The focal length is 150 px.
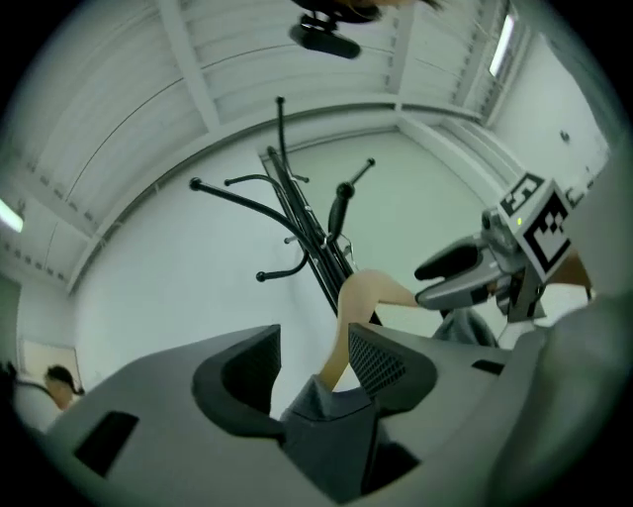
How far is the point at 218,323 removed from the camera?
506 millimetres

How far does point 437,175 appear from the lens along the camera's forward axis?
99.6cm

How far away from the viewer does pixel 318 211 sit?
876 millimetres

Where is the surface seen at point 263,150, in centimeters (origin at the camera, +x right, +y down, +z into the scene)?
(-47.4, -89.4, 111.7)

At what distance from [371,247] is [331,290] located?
595 mm

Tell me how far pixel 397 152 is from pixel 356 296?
152.5 cm

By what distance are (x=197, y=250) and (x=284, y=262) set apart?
49.5cm

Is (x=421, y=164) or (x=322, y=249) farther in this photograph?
(x=421, y=164)

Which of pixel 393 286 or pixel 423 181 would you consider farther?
pixel 423 181

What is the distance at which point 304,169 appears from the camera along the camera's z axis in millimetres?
1043

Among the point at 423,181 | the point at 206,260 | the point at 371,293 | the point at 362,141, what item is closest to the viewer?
the point at 371,293

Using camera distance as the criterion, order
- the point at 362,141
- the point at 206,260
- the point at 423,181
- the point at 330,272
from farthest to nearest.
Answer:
1. the point at 362,141
2. the point at 423,181
3. the point at 206,260
4. the point at 330,272

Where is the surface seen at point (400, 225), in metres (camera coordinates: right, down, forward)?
(0.487, -0.157, 0.810)

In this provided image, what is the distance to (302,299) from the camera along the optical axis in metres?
0.512

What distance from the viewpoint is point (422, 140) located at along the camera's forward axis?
3.755ft

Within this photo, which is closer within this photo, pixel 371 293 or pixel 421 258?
pixel 371 293

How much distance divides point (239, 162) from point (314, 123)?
2.442ft

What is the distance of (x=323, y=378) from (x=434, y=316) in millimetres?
749

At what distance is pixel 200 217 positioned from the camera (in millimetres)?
732

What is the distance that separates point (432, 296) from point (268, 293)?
0.513 m

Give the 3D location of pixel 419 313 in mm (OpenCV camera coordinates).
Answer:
(483, 292, 595)

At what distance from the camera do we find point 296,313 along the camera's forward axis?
49.4cm

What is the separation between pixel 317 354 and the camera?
433 millimetres
